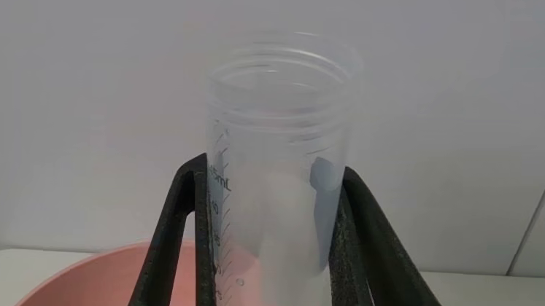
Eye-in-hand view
closer to camera (the emptied test tube at (278,218) vs point (502,44)) = the emptied test tube at (278,218)
straight-line distance point (19,128) to the emptied test tube at (278,218) = 23.3 centimeters
point (122,84) depth value = 26.1 centimeters
depth of point (392,154) = 28.9 centimeters
true distance point (392,154) to point (144,127) = 14.9 centimeters
point (122,84) to point (176,138) straight line = 4.5 centimeters
point (19,128) depth (from camera) = 27.5 centimeters
